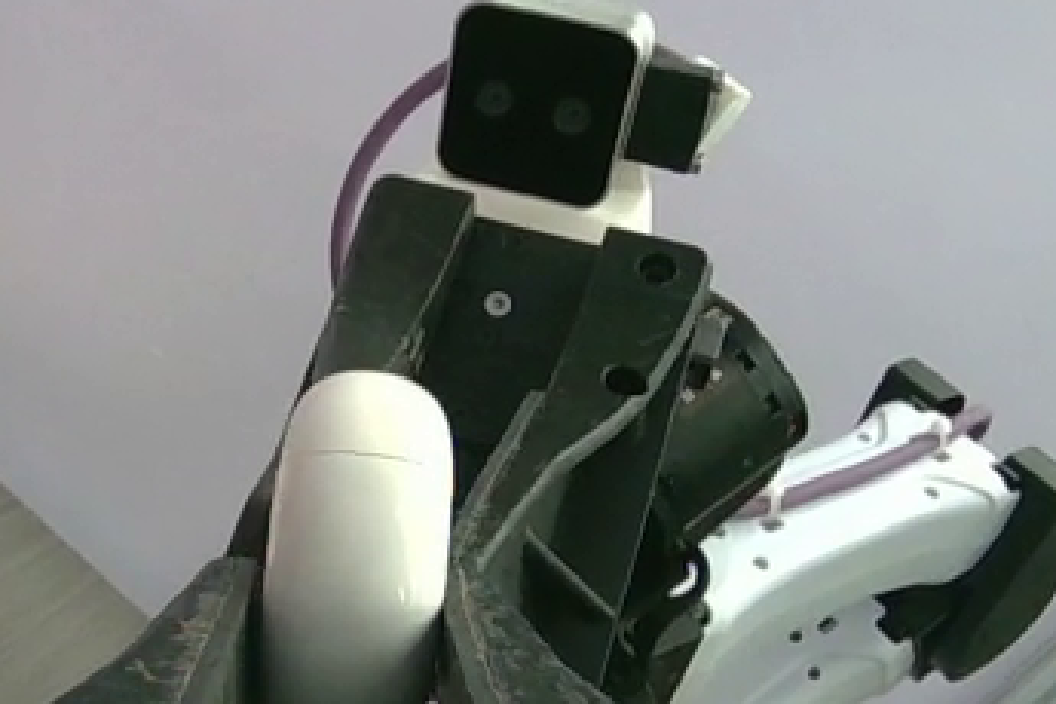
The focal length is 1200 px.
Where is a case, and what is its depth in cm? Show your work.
Location: (356, 573)
Edges: (262, 564), (445, 582)
Size in the image = sqrt((445 - 262)**2 + (582 - 564)**2) = 184 px
Actual size ~ 2.0 cm
Depth = focal length * actual size / size in the image = 1200 * 2.0 / 184 = 13.0 cm
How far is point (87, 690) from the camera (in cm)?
9.9
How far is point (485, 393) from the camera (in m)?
0.25
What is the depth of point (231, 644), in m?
0.12
